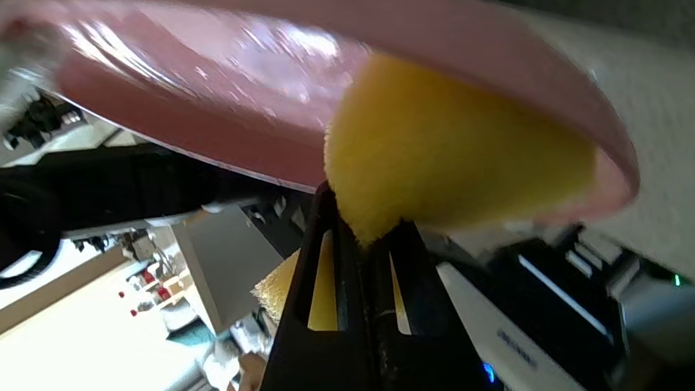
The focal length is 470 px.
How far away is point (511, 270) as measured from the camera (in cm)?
47.2

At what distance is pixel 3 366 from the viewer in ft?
9.942

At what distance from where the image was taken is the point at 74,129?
1.504 metres

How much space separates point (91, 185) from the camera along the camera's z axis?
377mm

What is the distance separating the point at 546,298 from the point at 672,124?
0.284m

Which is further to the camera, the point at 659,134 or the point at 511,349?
the point at 511,349

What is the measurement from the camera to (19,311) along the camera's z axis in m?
3.160

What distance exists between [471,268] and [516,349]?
86mm

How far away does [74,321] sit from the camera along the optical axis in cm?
327.8

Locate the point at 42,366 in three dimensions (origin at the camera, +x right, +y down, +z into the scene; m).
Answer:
(-2.256, 1.262, 3.202)

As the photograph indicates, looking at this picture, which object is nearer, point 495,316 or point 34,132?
point 495,316

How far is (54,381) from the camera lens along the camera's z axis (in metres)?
3.295

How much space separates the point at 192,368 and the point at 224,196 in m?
4.066

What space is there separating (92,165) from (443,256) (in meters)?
0.322

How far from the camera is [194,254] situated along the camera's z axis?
57.65 inches

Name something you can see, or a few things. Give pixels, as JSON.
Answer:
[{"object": "pink plate", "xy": [253, 93]}]

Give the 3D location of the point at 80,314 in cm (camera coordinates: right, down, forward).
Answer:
(-199.9, 89.4, 328.9)
